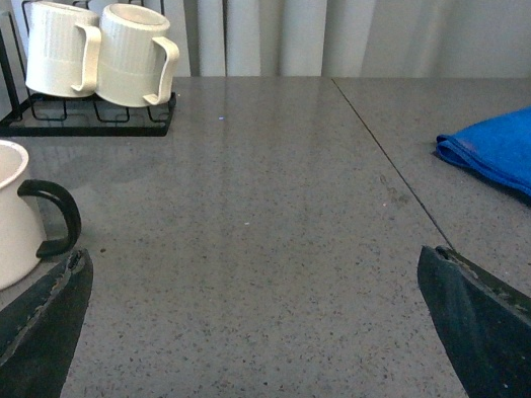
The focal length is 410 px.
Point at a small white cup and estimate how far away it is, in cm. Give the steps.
Position in the image: (139, 58)
Edges: (134, 106), (142, 7)
Apparent size = sqrt((142 - 134)**2 + (106 - 7)**2) = 99 px
True size ~ 11.7 cm
Depth = focal length * true size / apparent size = 410 * 11.7 / 99 = 48.5 cm
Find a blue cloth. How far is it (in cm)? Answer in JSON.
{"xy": [495, 147], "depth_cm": 42.8}
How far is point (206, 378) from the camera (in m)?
0.238
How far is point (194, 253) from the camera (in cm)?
33.1
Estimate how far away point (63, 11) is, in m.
0.444
